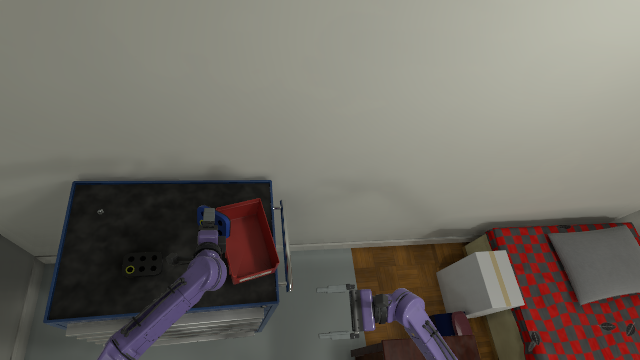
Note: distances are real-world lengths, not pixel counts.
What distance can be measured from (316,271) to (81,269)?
137.5 cm

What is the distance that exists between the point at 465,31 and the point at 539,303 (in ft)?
5.718

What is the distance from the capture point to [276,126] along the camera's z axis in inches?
45.62

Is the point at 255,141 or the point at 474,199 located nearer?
the point at 255,141

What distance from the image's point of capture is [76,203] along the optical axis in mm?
1245

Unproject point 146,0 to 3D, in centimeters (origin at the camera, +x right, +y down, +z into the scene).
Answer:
(-34.4, -35.6, 73.5)

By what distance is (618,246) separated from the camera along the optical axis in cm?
217.1

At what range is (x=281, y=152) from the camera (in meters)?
1.298

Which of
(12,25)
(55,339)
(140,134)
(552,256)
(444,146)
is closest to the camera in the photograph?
(12,25)

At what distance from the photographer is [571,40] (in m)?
0.972

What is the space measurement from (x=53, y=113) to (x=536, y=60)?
132.1 cm

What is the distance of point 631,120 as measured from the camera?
1.382m

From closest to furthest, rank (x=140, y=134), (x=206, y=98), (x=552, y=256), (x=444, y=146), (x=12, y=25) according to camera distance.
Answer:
(x=12, y=25) < (x=206, y=98) < (x=140, y=134) < (x=444, y=146) < (x=552, y=256)

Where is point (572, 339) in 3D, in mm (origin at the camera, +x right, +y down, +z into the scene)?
(1333, 842, 1957)

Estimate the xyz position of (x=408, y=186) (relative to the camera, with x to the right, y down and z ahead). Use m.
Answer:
(0.401, 0.029, 1.681)

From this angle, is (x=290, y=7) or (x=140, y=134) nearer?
(x=290, y=7)

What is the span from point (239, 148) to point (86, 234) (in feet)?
1.859

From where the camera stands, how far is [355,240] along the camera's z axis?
2.321 metres

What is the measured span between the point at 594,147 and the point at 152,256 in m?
1.766

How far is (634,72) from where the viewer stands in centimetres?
112.5

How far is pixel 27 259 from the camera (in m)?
1.850

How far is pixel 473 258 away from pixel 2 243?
91.12 inches

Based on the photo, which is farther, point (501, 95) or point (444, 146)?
point (444, 146)
